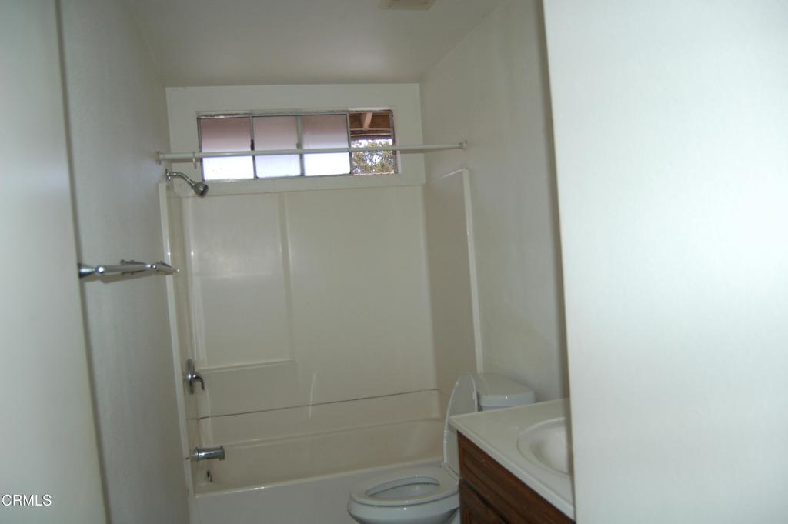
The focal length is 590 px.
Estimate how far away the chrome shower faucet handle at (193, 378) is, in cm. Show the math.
Edges: (191, 359), (201, 389)
Real size: about 17.1 cm
Apparent size = sqrt((201 - 191)^2 + (389 - 359)^2) = 32 px
Distance from the camera = focal length * real size / apparent size = 590 * 17.1 / 32 = 315.3 cm
